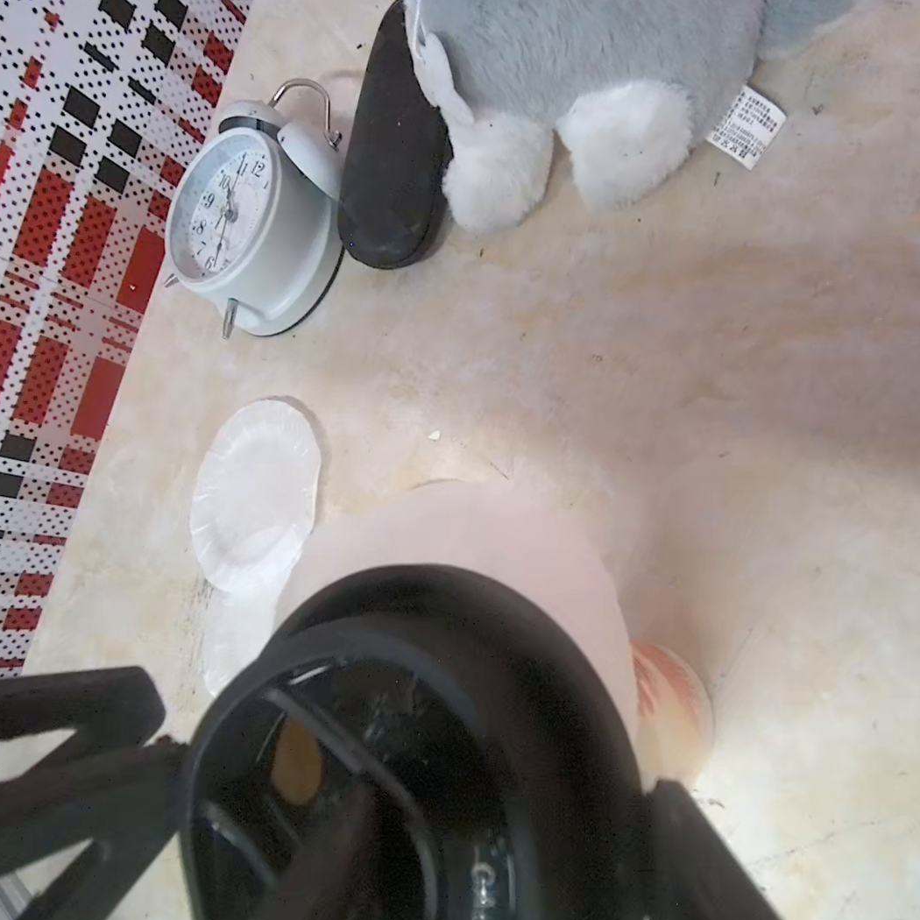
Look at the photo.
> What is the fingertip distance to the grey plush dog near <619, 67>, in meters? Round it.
I estimate 0.27 m.
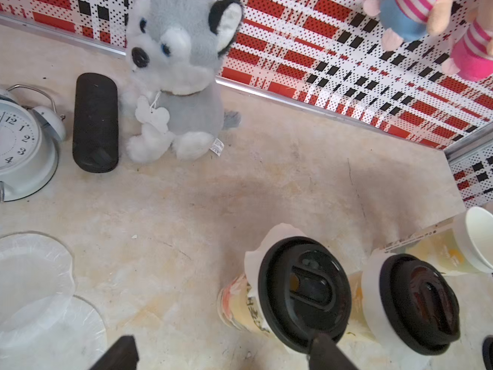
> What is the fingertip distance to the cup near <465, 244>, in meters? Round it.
I estimate 0.40 m.
